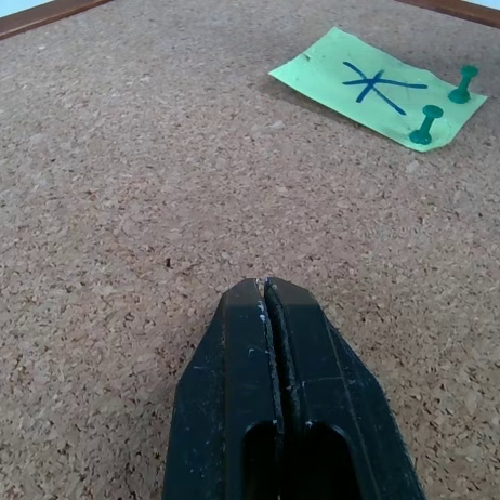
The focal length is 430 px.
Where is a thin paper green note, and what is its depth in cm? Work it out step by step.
Pixel: (386, 92)
Opposite edges: (299, 54), (460, 128)
Size in the image = sqrt((460 - 299)^2 + (128 - 54)^2) = 177 px
Actual size ≈ 7.4 cm
Depth = focal length * actual size / size in the image = 430 * 7.4 / 177 = 18.0 cm
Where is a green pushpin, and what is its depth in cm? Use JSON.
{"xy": [458, 96], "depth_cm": 17.1}
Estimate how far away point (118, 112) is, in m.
0.162
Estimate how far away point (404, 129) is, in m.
0.159
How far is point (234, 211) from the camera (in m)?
0.130
